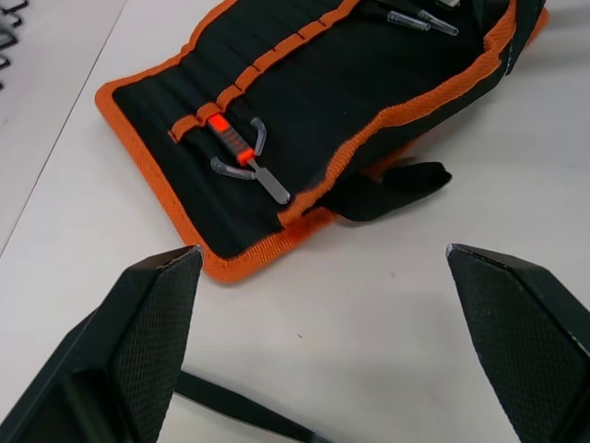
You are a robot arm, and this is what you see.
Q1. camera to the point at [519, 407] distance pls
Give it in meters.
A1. 0.072m from the camera.

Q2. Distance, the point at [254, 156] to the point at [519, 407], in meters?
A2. Roughly 0.145m.

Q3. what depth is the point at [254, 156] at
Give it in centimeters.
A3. It's about 18.1cm away.

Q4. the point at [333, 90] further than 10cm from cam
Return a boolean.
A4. True

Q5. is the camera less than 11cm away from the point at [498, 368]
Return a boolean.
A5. True

